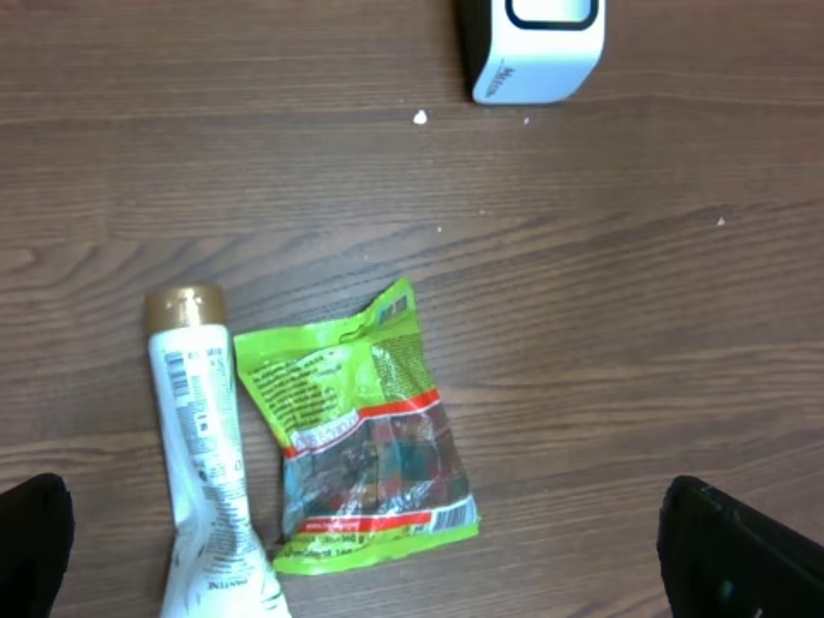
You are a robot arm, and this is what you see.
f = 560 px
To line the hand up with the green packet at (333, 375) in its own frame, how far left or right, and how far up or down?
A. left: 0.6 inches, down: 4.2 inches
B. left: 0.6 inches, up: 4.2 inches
A.
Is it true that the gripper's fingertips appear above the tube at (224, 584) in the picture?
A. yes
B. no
A.
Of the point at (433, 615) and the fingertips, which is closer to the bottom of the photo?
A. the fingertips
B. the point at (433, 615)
B.
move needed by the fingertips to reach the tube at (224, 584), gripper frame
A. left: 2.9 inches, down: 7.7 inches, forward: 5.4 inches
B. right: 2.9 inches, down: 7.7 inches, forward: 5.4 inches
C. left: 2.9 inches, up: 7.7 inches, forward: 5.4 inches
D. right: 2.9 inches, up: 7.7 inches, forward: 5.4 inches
A.
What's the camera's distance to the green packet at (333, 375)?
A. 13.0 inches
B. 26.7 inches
A.
